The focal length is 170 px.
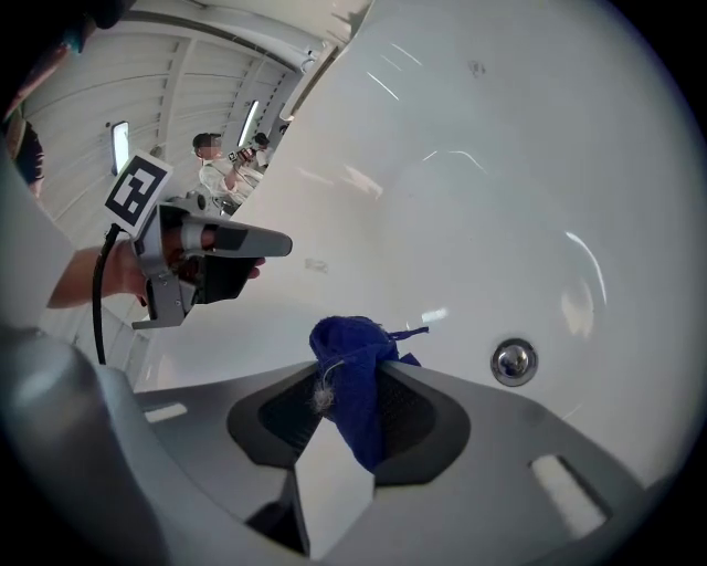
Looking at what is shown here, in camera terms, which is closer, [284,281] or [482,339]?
[482,339]

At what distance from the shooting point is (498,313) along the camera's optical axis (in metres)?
0.207

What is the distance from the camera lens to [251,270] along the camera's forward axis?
17.6 cm

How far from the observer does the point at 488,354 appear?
0.201 m

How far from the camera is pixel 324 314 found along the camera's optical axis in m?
0.328

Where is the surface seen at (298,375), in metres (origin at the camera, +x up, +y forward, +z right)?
(-0.052, 0.083, -0.030)

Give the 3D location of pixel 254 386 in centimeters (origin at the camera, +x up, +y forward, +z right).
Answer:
(-5.0, 6.4, -4.7)

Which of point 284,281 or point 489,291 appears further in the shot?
point 284,281

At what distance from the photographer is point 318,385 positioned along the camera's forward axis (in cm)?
9.3

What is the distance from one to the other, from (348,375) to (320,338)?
30 mm

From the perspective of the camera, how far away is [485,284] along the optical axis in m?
0.239

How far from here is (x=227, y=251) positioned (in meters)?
0.130

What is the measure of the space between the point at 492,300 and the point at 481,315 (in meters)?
0.031

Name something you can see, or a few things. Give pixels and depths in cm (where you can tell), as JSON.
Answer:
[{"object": "bright rectangular pane", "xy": [118, 147]}, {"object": "blue cloth", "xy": [351, 376], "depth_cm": 9.1}]

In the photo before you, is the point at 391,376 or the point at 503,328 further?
the point at 503,328

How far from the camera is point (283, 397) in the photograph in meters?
0.066

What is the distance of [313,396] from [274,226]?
0.443 metres
